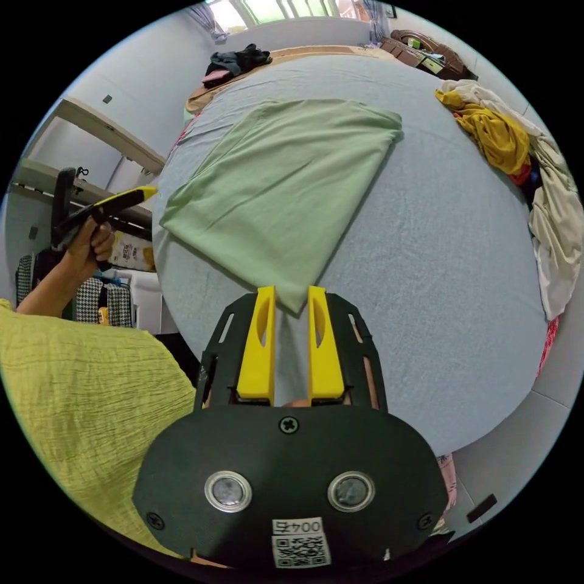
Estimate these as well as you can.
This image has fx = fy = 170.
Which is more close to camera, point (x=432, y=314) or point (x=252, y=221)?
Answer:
point (x=432, y=314)
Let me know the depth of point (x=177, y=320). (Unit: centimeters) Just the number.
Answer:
25.7
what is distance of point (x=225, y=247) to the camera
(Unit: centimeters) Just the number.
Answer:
23.9
